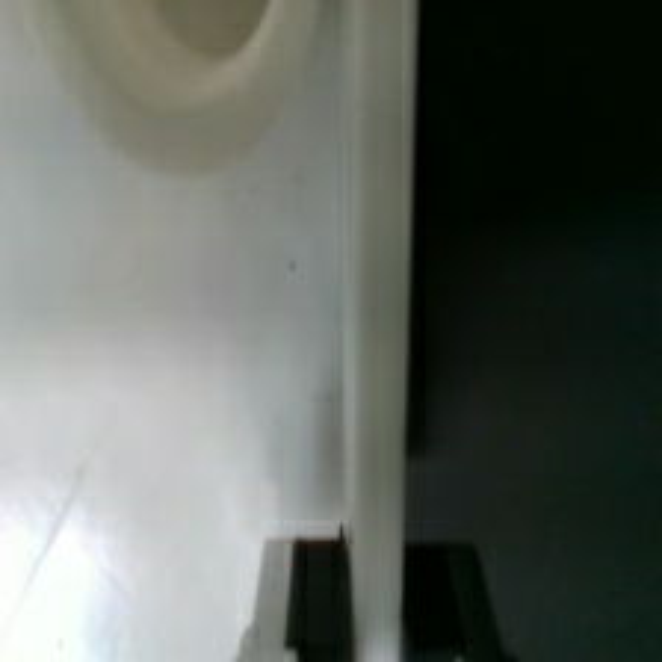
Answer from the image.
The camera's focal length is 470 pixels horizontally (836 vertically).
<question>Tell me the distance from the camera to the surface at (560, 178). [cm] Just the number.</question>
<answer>11.3</answer>
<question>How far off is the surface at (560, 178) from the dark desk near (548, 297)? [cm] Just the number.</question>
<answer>1.7</answer>
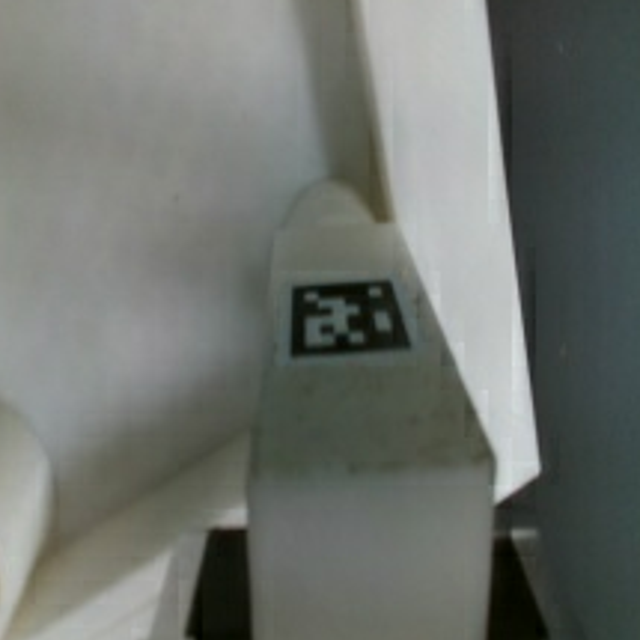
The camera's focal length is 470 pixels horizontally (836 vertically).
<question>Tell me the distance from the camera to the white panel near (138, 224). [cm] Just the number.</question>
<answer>13.8</answer>
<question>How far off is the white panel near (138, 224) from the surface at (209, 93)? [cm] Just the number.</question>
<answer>3.0</answer>
